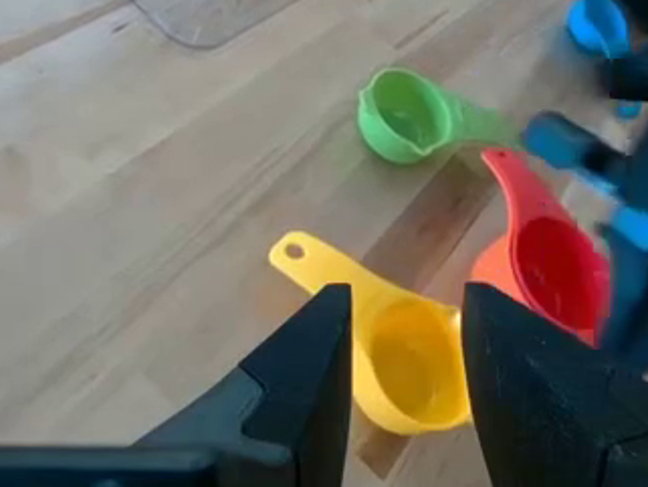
In three-dimensional space, how far apart are the spot at <592, 296> and the spot at <307, 296>? I need it in m. 0.176 m
In three-dimensional space, how far apart are the spot at <416, 170> and the spot at <433, 358>? I need it in m. 0.156 m
In three-dimensional space, how far apart are the spot at <632, 275> and the spot at <554, 215>? I need it in m. 0.155 m
The spot at <554, 215> is how far from the camera? I need it in m. 0.411 m
How far is the spot at <330, 201> from me, looking through this camera? I need it in m. 0.421 m
